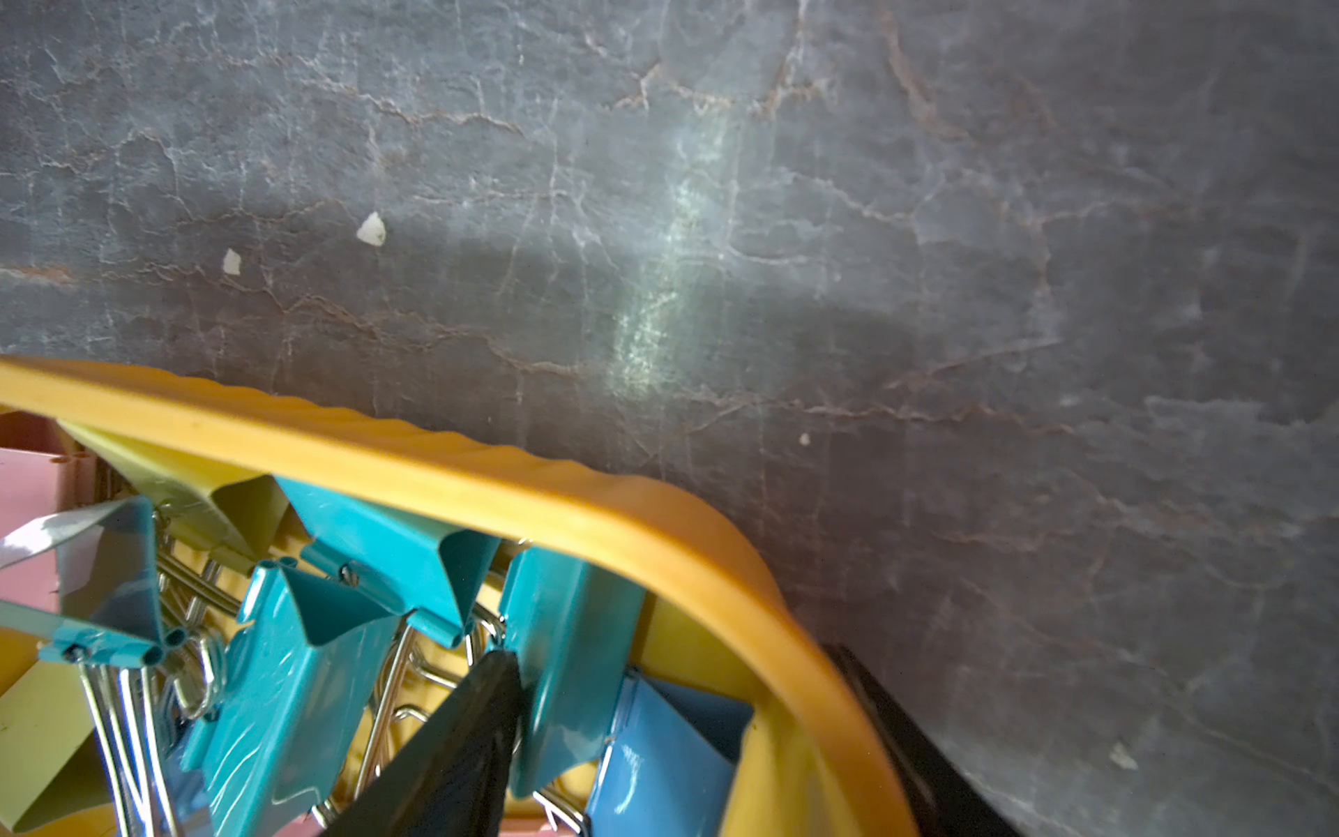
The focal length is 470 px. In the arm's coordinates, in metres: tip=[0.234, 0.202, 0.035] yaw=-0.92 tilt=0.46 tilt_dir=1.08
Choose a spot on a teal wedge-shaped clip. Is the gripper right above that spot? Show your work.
Teal wedge-shaped clip: at (267, 751)
Going straight down, the gripper lands at: (685, 616)
Offset right in the picture ≈ -0.083 m
Offset up in the picture ≈ -0.017 m
Picture right, in the arm's axes = (cos(yaw), sin(yaw)) = (cos(-0.92), sin(-0.92)) = (0.606, -0.796)
Picture up, in the arm's axes = (-sin(yaw), cos(yaw)) = (0.796, 0.606)
Move = offset right × picture right + offset up × picture up = -0.083 × (0.606, -0.796) + (-0.017) × (0.796, 0.606) = (-0.064, 0.056) m
Target = tip + move = (0.234, 0.202) + (-0.064, 0.056) = (0.170, 0.258) m
Length of the move = √((-0.064)² + 0.056²) = 0.085 m
Lined up (within 0.02 m)? 0.085 ≥ 0.02, so no
